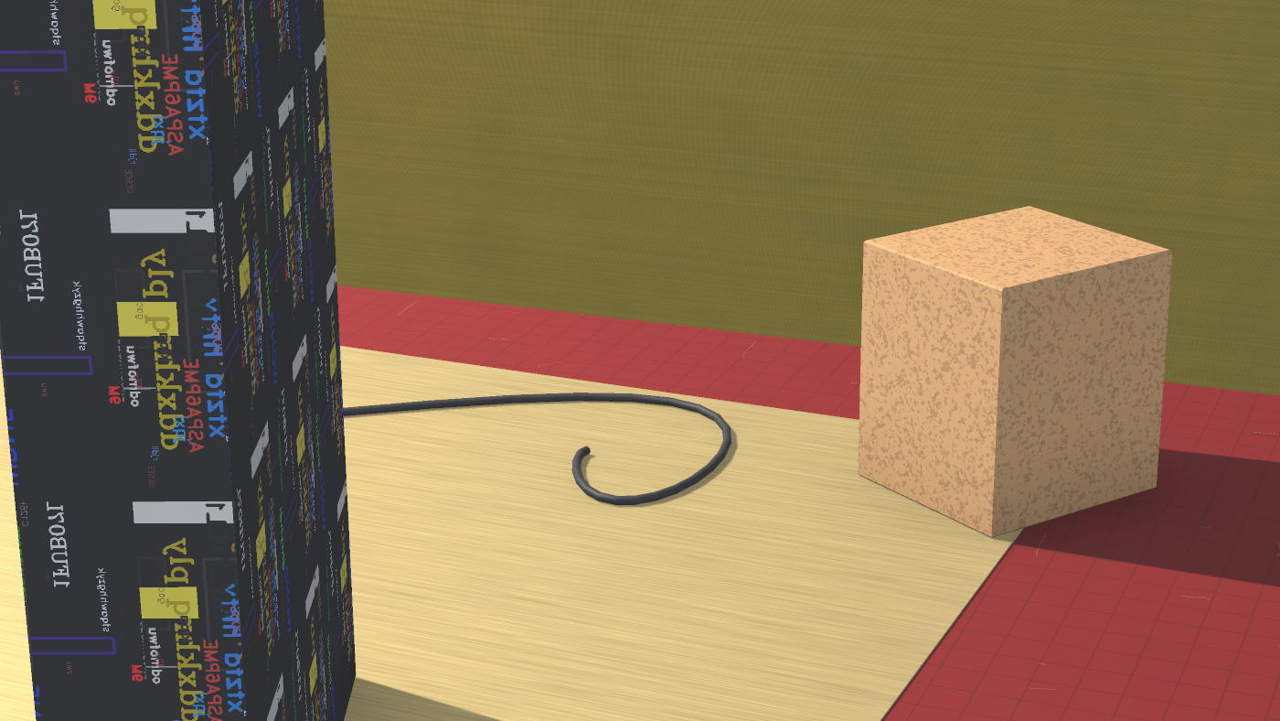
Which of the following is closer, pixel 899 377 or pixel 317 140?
pixel 317 140

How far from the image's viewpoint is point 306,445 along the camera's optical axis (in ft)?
2.33

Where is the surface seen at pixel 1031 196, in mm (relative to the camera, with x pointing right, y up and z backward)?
(213, 89, -1326)

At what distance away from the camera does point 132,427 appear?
22.84 inches

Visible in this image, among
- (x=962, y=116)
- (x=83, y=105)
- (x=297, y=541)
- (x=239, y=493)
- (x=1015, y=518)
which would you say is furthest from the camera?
(x=962, y=116)

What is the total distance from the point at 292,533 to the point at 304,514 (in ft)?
0.07

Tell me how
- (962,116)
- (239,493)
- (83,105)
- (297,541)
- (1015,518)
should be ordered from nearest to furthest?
(83,105) < (239,493) < (297,541) < (1015,518) < (962,116)

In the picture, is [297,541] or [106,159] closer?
[106,159]

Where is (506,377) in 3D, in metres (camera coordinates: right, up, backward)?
(-0.061, -0.008, -1.107)

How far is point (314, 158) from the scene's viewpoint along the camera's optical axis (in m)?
0.73

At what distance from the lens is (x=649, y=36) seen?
4.526 ft

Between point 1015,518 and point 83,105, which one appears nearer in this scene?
point 83,105

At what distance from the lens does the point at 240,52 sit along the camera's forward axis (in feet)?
1.97

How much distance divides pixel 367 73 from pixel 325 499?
2.428 feet

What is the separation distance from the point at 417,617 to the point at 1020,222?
0.30 meters

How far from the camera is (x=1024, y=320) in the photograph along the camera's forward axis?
907 millimetres

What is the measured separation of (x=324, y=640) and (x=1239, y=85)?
701mm

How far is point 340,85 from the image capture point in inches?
57.61

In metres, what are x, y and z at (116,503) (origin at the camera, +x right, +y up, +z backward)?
(-0.126, -0.034, -0.587)

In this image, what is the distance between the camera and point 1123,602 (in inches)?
34.46

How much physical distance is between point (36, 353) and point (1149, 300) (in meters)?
0.50

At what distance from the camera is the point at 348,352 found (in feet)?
3.75

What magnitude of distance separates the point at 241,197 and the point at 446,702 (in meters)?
0.26
